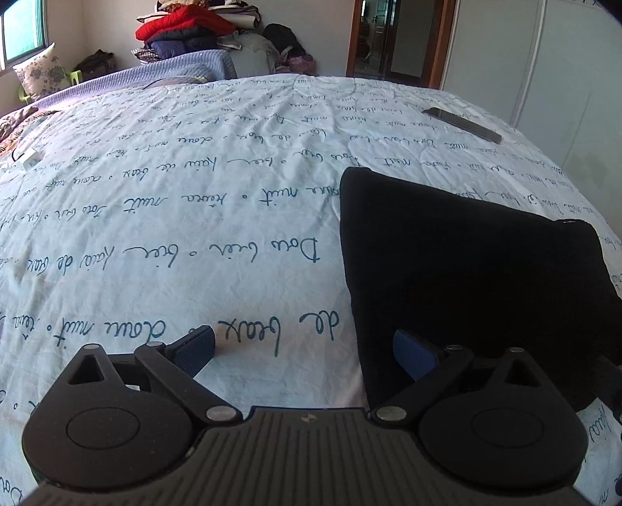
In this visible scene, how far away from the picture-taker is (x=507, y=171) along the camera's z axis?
0.333 meters

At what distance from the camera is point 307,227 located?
0.229 meters

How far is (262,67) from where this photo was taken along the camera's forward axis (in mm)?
1755

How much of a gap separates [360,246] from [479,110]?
643 mm

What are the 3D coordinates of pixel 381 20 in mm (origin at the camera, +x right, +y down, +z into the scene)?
(1107, -3589, 3116)

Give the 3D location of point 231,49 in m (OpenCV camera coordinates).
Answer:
(-0.546, -1.531, 1.639)

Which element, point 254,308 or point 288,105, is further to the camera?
point 288,105

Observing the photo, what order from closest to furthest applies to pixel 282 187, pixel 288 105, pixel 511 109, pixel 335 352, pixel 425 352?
pixel 425 352 → pixel 335 352 → pixel 282 187 → pixel 288 105 → pixel 511 109

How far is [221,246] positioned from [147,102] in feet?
1.711

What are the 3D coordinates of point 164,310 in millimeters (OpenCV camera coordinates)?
(-90, 31, 167)

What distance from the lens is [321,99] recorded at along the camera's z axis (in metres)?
0.479

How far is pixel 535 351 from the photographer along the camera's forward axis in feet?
0.442

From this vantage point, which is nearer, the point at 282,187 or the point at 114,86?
the point at 282,187

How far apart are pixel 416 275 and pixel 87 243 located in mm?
268

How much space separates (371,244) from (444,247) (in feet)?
0.184

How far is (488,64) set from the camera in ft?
2.857

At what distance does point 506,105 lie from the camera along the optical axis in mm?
811

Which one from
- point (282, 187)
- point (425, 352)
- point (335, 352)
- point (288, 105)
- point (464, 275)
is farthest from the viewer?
point (288, 105)

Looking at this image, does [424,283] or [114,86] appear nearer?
[424,283]

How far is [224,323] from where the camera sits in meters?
0.164

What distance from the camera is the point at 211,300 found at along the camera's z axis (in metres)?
0.174

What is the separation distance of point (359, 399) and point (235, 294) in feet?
0.322
